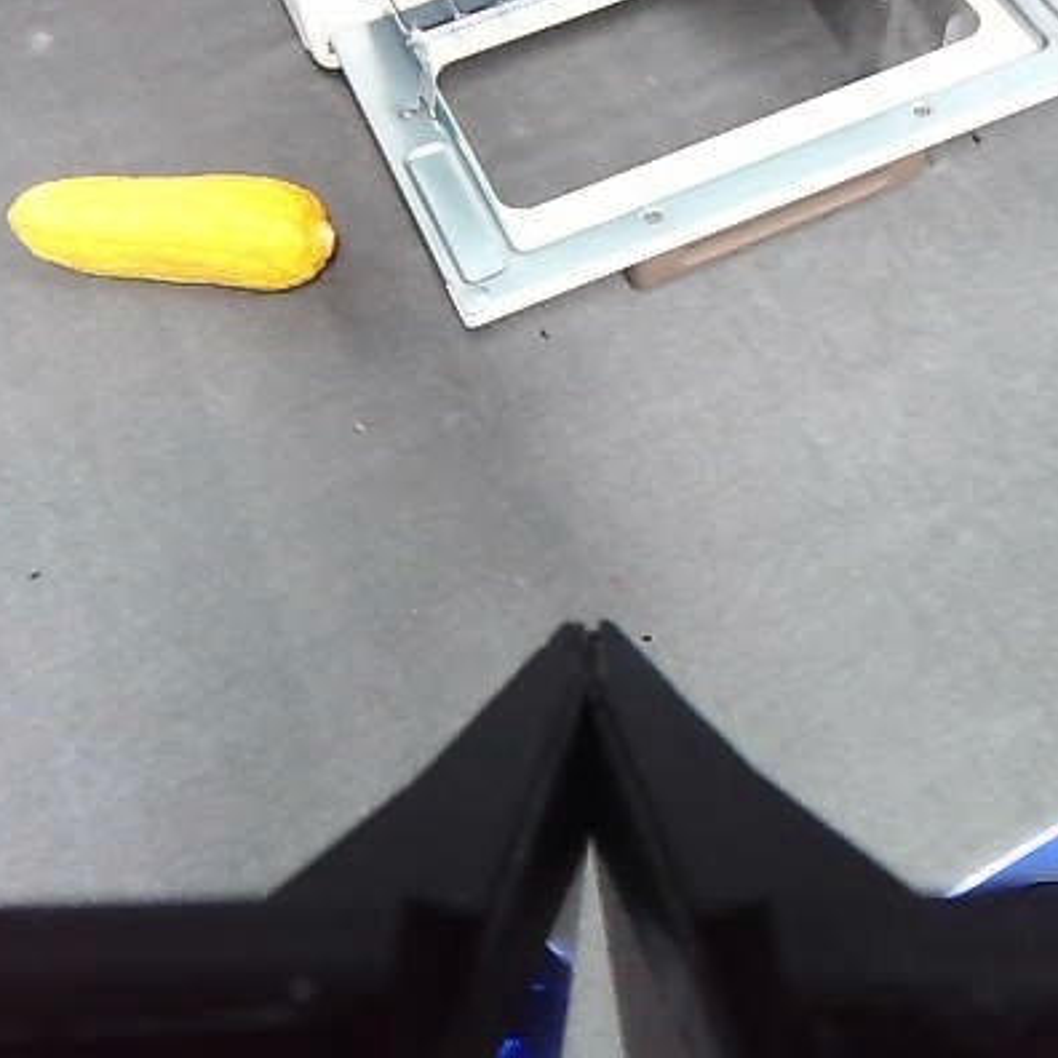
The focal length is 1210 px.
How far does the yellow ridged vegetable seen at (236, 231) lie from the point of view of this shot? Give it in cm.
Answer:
~48.7 centimetres
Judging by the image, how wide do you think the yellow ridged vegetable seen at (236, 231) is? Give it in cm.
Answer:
~4.1 centimetres
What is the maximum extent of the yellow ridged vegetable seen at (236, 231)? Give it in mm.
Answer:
~138 millimetres
